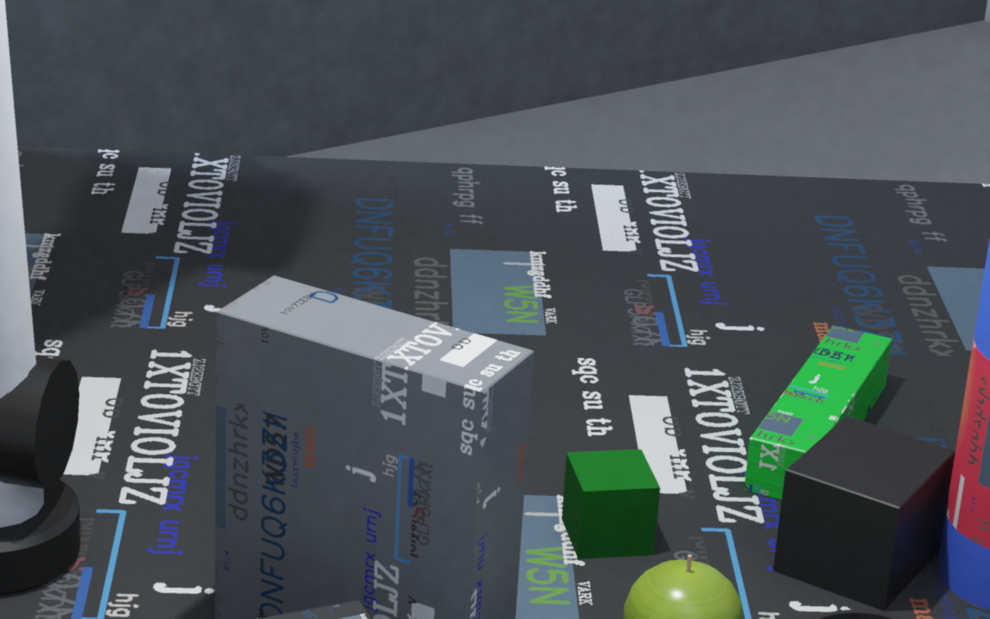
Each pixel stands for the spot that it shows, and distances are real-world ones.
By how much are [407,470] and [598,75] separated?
313.0 cm

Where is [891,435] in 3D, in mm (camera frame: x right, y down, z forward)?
(241, 76, 1431)

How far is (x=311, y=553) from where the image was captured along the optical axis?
1.279 metres

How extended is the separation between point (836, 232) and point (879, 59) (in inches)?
109.39

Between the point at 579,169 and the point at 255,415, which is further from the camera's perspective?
the point at 579,169

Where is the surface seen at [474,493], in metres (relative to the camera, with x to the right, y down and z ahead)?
(-0.011, 0.094, 1.210)

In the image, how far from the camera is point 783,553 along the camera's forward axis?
140.8 centimetres

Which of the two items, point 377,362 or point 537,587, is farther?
point 537,587

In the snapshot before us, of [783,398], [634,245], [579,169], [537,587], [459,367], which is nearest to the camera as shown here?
[459,367]

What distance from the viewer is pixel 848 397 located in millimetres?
1542

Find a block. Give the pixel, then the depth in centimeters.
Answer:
(610, 504), 140.4 centimeters

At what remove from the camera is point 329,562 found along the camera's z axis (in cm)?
127.5

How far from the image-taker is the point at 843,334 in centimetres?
162.7

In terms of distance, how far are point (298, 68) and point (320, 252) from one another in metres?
2.164

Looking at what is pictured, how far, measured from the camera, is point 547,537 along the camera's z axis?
1.438 metres

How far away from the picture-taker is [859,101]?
4.371 meters

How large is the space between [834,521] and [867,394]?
0.734ft

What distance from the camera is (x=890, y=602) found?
4.557ft
